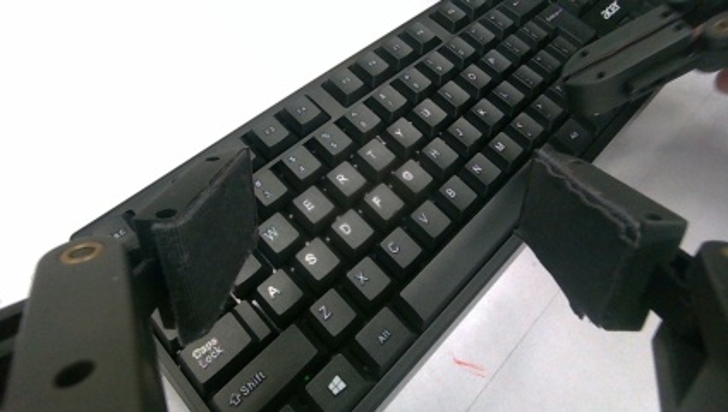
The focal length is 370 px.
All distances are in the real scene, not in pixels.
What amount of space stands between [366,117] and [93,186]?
5.18 inches

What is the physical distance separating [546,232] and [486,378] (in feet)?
0.28

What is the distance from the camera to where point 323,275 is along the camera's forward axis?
0.14 meters

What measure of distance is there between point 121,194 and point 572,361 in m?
0.21

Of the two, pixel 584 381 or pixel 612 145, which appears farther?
pixel 612 145

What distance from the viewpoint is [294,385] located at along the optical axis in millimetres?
131

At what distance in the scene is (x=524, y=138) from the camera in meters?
0.18

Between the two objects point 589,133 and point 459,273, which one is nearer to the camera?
point 459,273

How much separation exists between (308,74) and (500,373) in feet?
0.59

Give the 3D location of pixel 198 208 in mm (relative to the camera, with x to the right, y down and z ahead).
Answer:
(-34, 1, 77)

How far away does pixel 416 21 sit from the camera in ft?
0.70

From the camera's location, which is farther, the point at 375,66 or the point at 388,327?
the point at 375,66

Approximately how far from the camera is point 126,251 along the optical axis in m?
0.07

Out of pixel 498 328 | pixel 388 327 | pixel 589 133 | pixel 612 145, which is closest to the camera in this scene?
pixel 388 327

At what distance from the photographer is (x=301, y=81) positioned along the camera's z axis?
212 mm

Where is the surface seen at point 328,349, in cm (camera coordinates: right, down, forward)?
(-1.2, 5.4, 13.8)

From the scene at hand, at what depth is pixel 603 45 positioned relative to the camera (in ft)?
0.49

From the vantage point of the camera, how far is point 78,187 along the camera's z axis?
170 millimetres

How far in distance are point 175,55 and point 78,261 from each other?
0.593 feet

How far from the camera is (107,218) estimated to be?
14.7cm

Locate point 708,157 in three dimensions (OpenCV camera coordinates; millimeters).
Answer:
(201, -28, 214)

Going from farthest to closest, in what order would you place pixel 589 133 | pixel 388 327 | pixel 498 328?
pixel 589 133 > pixel 498 328 > pixel 388 327

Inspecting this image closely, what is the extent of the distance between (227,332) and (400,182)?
0.09 m
